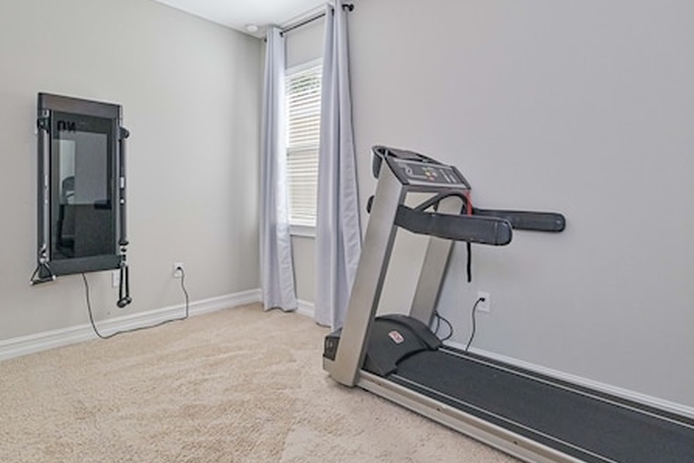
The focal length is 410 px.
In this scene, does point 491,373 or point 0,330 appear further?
point 0,330

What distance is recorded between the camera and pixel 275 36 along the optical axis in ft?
12.2

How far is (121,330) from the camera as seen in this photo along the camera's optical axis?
325 centimetres

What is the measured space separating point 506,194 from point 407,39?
1.34 metres

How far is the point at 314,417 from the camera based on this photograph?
80.8 inches

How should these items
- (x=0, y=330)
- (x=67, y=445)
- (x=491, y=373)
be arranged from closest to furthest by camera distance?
1. (x=67, y=445)
2. (x=491, y=373)
3. (x=0, y=330)

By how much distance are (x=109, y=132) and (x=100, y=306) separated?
1.33 meters

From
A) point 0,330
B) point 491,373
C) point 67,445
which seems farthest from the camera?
point 0,330

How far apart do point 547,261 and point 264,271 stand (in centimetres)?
247

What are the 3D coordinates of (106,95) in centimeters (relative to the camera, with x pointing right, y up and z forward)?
(-186, 105, 304)

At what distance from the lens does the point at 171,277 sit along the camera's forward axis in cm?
355

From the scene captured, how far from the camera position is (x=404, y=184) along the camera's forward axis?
6.72ft

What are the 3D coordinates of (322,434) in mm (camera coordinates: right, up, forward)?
(-114, -898, 1909)

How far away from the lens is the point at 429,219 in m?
2.03

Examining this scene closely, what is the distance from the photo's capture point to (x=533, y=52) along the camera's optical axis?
2348mm

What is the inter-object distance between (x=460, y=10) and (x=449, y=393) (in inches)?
91.4

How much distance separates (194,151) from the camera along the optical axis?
364cm

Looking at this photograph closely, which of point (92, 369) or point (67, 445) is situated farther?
point (92, 369)

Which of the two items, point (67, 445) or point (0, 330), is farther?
point (0, 330)

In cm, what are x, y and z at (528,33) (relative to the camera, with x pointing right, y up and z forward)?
(106, 116, 236)

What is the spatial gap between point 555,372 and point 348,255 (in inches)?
60.2

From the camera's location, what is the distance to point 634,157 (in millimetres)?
2077

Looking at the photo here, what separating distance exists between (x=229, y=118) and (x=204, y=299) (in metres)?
1.72
